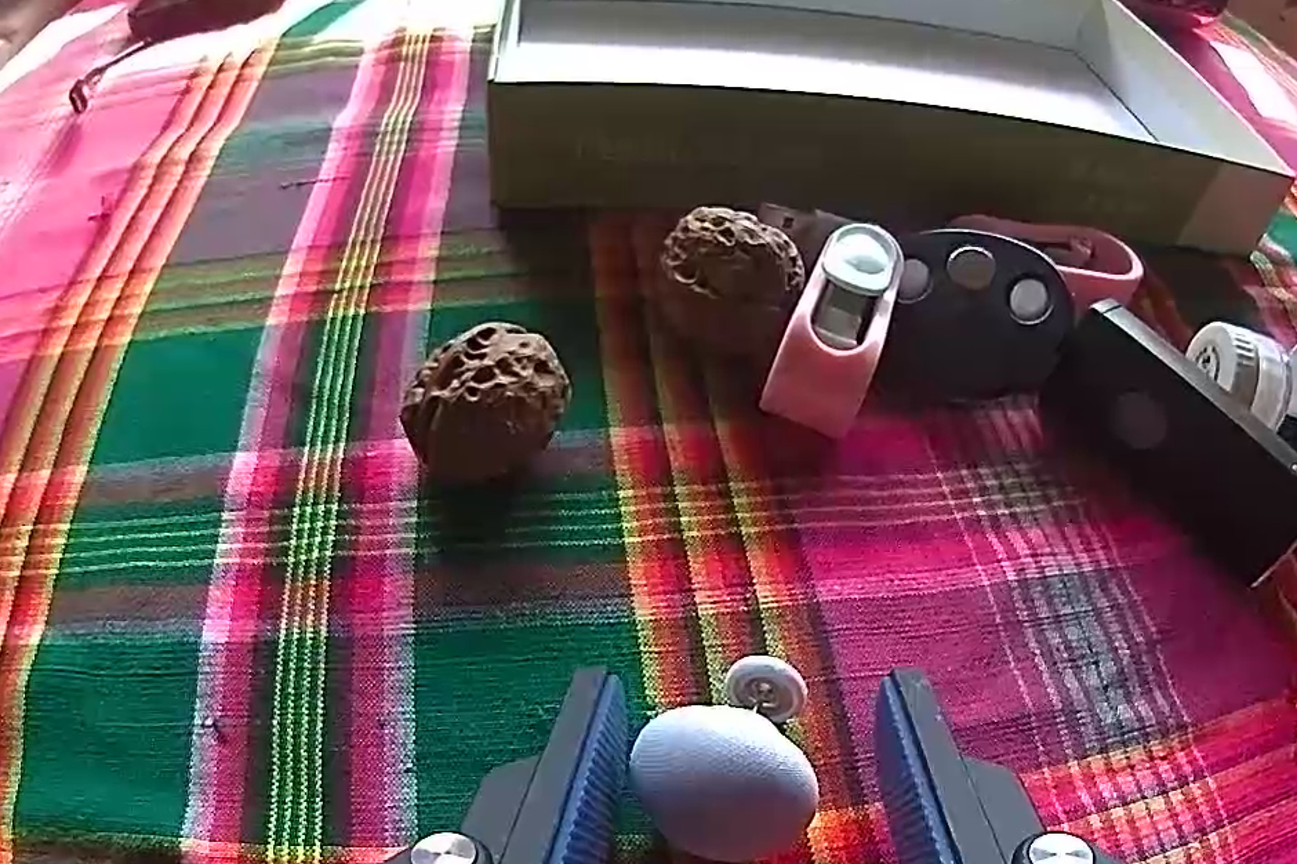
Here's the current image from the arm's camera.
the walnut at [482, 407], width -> Around 29 mm.
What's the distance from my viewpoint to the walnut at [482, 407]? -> Around 135 mm.
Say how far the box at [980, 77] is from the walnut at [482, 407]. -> Around 244 mm.
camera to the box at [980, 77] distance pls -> Around 287 mm.
